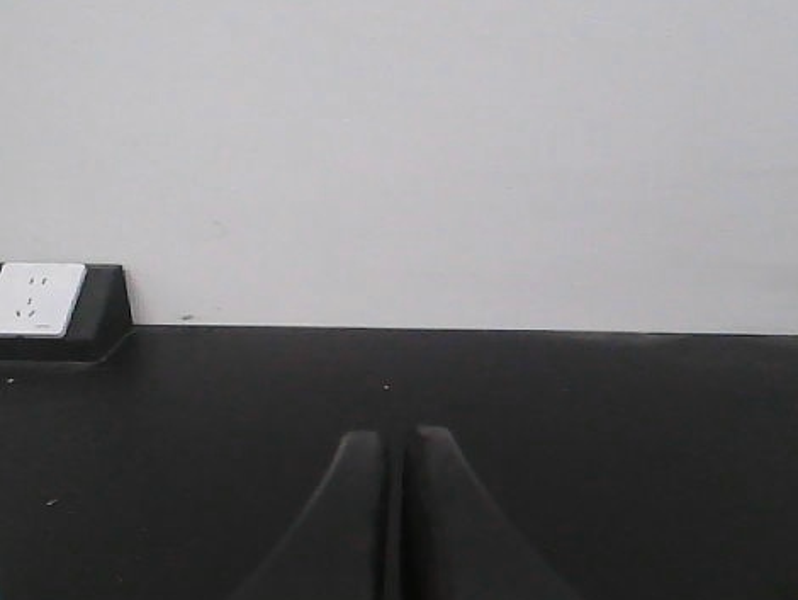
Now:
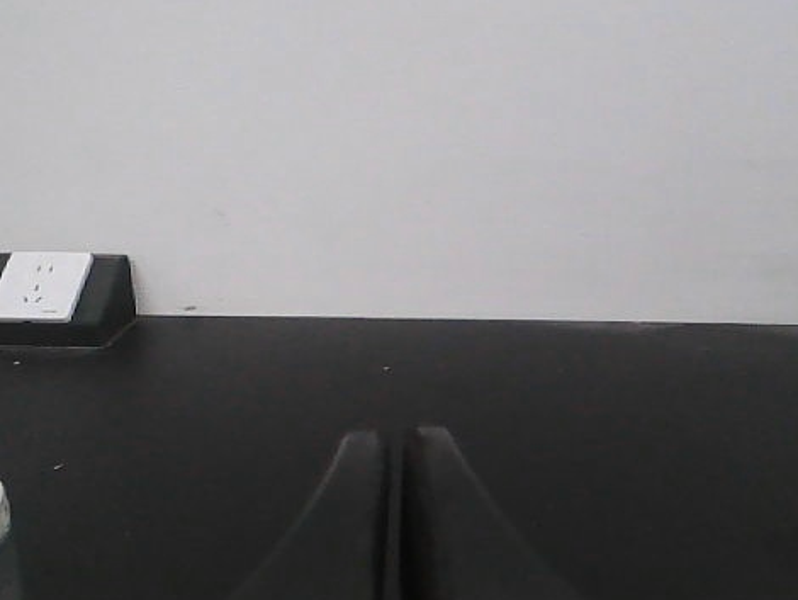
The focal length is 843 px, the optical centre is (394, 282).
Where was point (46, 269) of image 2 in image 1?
[39, 281]
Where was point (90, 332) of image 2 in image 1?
[85, 346]
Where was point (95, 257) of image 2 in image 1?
[90, 268]
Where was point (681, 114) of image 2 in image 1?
[693, 122]
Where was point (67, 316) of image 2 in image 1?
[61, 331]
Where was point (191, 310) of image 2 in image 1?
[188, 319]
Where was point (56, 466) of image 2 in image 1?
[49, 502]
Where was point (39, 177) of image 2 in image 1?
[31, 185]
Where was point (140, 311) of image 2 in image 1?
[136, 321]
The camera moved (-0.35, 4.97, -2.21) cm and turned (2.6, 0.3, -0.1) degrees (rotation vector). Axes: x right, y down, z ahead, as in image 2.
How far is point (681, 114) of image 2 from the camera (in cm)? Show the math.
In image 1: (693, 122)
Lens distortion: small
With the camera's turn undone = (693, 122) rotated by (-2.6, -0.3, 0.1) degrees = (686, 162)
Disparity in y = 162 - 114 = 48 px
Pixels from centre = 162 - 282 = -120 px
Depth = (focal length × move down - pixels from centre × move ahead) / disparity = (843 × 4.97 - (-120) × (-2.21)) / 48 = (4189.71 - 265.2) / 48 = 3924.51 / 48 = 81.8 cm
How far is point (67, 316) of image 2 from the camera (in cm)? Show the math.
In image 1: (61, 331)
Lens distortion: small
With the camera's turn undone = (61, 331) rotated by (-2.6, -0.3, 0.1) degrees = (55, 369)
Disparity in y = 369 - 316 = 53 px
Pixels from centre = 369 - 282 = 87 px
Depth = (focal length × move down - pixels from centre × move ahead) / disparity = (843 × 4.97 - 87 × (-2.21)) / 53 = (4189.71 - (-192.27)) / 53 = 4381.98 / 53 = 82.7 cm
